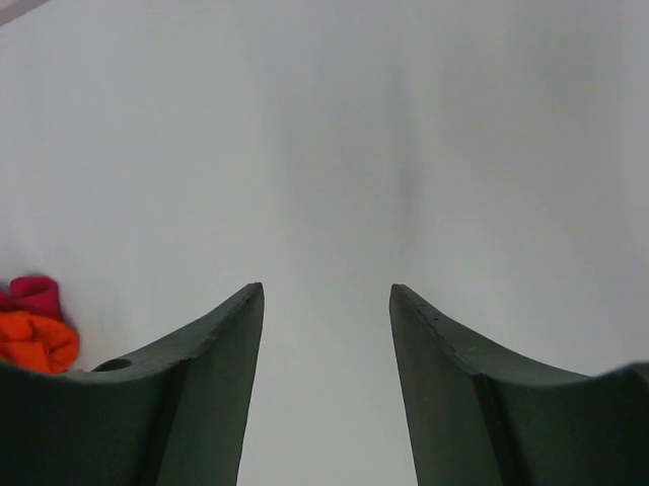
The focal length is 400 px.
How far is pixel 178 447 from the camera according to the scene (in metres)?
0.07

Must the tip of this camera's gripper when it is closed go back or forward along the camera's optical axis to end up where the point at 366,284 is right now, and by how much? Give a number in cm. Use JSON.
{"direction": "forward", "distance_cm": 19.6}

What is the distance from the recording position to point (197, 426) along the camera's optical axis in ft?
0.26

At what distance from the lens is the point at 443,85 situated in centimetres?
30.2

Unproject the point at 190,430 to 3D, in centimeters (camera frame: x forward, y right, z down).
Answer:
(7.3, -2.6, 3.4)

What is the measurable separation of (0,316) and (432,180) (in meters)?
0.51

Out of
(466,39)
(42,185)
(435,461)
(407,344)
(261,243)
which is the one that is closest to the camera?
(435,461)

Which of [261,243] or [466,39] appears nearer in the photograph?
[466,39]

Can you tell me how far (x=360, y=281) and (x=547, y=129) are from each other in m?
0.18

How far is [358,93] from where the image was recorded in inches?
12.92

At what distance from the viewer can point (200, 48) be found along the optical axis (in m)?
0.38

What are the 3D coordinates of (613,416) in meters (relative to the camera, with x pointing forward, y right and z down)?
(0.038, 0.027, 0.016)

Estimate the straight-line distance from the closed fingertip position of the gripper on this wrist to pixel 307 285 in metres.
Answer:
0.22

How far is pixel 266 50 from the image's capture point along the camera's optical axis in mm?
356

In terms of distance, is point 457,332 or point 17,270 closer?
point 457,332

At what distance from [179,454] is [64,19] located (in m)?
0.56

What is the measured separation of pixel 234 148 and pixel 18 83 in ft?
1.11

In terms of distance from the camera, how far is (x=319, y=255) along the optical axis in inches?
14.13

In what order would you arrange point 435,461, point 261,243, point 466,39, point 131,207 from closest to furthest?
point 435,461, point 466,39, point 261,243, point 131,207

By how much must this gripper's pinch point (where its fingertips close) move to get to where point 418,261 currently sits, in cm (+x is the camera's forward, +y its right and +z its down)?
(17.6, 7.4, -0.4)

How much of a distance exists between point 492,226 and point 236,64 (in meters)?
0.27

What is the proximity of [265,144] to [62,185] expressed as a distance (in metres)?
0.29

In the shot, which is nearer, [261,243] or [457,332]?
[457,332]

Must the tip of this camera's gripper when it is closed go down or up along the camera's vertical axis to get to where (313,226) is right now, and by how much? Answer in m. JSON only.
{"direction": "up", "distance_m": 0.034}

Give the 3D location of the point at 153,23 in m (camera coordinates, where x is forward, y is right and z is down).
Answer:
(0.401, -0.180, -0.227)

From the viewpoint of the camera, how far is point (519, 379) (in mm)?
62

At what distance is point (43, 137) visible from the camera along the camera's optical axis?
48.6 cm
